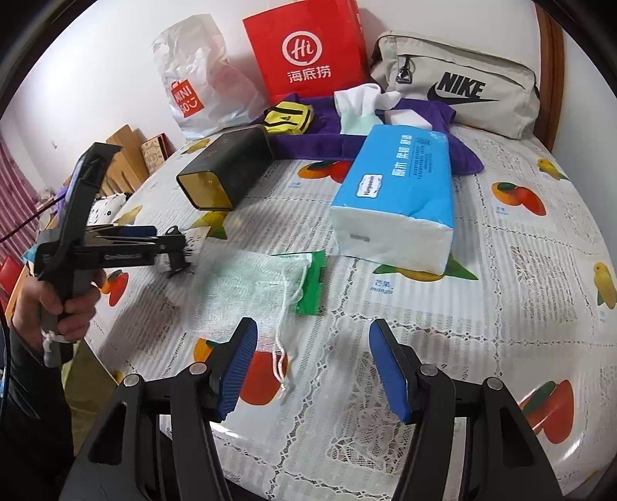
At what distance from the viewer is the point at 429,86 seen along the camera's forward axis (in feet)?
1.010

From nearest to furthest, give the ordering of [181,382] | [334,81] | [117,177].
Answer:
[181,382], [334,81], [117,177]

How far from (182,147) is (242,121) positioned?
7.80 inches

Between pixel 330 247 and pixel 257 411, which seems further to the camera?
pixel 330 247

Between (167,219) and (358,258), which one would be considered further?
(167,219)

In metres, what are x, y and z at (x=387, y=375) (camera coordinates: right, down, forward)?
(0.030, 0.046, 0.085)

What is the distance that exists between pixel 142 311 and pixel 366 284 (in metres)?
0.235

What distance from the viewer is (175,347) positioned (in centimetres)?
17.7

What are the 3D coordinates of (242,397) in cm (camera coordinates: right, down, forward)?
(-5.1, 9.6, 14.4)

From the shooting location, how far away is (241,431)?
128 mm

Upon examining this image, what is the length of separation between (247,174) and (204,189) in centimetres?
5.9

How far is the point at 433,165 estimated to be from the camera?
0.165 meters

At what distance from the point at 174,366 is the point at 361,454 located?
6.43 inches

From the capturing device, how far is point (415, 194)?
0.489ft

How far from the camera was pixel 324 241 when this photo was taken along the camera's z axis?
218 millimetres

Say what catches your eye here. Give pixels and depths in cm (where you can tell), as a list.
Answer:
- green card (312, 281): 18.9 cm
- blue tissue pack (400, 192): 15.2 cm
- purple towel (319, 144): 28.9 cm
- see-through mesh drawstring bag (250, 277)
- yellow-black pouch (289, 118): 35.5 cm

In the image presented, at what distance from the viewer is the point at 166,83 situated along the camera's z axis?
36.6 cm

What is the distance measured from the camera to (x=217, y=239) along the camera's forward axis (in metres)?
0.251
